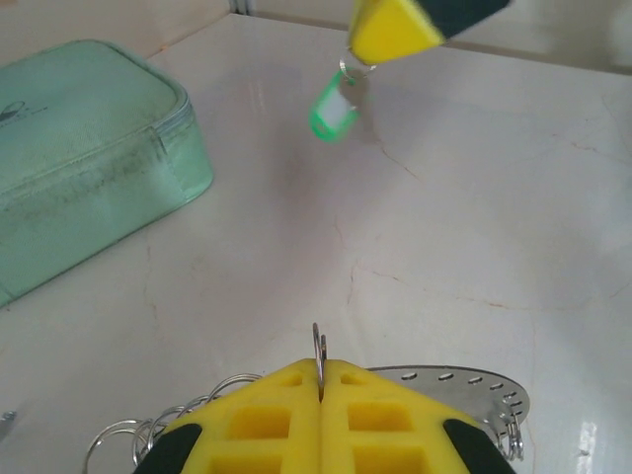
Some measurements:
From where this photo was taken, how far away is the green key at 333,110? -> The camera is 7.7 inches from the green key at 333,110.
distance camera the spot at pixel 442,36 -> It's roughly 6.7 inches from the lens.
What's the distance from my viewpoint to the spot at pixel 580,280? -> Its depth is about 11.5 inches.
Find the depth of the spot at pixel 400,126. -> The depth is 17.5 inches.
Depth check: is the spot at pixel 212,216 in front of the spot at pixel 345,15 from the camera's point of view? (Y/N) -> Y
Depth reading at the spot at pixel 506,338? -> It's 10.4 inches away.
